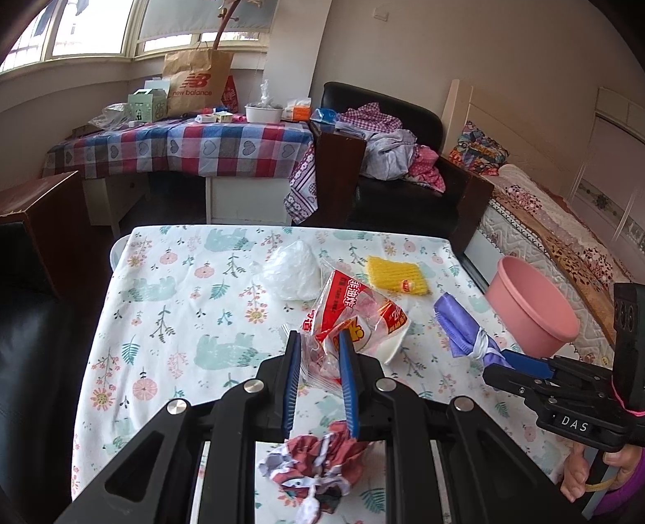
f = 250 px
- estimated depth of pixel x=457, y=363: 241 mm
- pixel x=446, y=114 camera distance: 1388 mm
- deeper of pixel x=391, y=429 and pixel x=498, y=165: Pixel x=498, y=165
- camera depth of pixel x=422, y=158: 1119 mm
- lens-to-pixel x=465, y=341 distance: 180 mm
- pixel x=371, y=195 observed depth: 1001 mm
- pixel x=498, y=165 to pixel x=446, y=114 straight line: 490 mm
